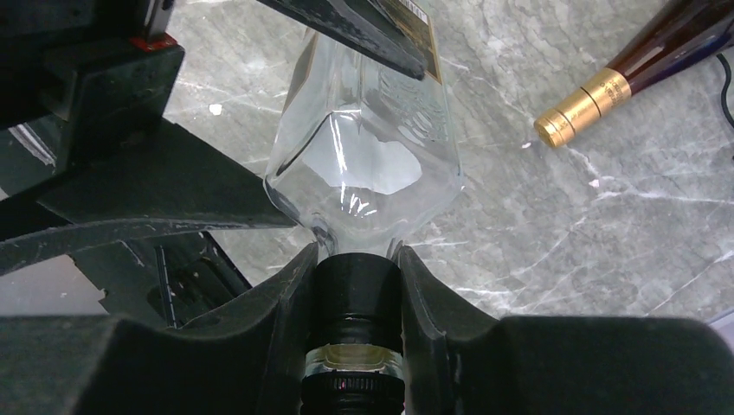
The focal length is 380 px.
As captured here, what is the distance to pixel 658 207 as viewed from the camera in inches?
13.55

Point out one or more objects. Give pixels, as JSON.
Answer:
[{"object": "clear glass wine bottle", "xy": [368, 164]}]

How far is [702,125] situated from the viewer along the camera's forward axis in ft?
1.07

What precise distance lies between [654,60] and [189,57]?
347 mm

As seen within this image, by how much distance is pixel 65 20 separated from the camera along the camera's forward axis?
10.2cm

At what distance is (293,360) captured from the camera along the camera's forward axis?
0.324 ft

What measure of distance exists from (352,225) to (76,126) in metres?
0.10

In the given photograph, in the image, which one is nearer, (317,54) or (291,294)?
(291,294)

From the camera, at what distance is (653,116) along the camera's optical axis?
0.32 meters

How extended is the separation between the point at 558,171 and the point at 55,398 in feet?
1.18

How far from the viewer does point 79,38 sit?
0.387ft

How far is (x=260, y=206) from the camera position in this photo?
169 mm

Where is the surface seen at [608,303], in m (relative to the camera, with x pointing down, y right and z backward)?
(0.097, 0.233, -0.370)

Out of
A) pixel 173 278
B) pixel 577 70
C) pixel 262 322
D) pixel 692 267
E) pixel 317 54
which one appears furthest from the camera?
pixel 692 267

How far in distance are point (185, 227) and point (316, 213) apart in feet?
0.20

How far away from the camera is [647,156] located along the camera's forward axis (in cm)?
33.1

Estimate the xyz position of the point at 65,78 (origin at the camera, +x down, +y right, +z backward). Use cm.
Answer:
(-3.9, -9.5, -11.4)

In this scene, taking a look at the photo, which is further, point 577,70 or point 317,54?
point 577,70
